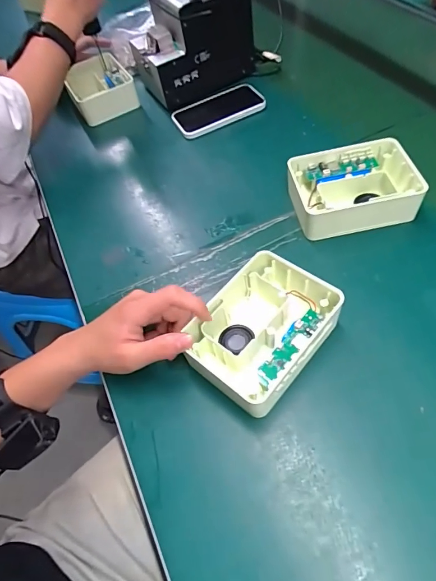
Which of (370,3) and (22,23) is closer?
(370,3)

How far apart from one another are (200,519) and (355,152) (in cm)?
45.0

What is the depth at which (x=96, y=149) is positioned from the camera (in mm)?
706

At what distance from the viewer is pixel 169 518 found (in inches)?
13.22

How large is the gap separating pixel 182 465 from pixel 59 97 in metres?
0.689

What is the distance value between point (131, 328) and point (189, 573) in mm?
203

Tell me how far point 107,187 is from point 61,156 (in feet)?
0.504

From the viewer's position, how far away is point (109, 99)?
67.4cm

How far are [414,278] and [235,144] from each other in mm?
349

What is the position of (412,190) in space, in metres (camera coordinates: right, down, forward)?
(0.224, -0.115, 0.441)

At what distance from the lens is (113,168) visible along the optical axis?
69.0 centimetres

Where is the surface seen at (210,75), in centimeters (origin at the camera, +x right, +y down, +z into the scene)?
(-1.3, -37.3, 66.7)

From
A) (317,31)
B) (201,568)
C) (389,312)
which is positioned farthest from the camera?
(317,31)

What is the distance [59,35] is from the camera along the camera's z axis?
0.573 metres

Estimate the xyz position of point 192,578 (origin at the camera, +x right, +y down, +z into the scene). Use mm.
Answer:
(-20, 225, 308)

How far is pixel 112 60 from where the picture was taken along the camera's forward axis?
2.422ft

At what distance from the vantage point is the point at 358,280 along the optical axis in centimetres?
43.6

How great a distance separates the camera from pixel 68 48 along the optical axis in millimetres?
588

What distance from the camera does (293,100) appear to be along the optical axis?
665 millimetres

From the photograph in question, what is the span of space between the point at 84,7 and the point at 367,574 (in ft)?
2.669

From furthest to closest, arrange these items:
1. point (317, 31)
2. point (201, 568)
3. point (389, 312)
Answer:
point (317, 31), point (389, 312), point (201, 568)

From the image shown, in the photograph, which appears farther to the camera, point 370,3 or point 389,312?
point 370,3

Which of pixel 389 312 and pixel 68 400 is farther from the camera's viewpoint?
pixel 68 400
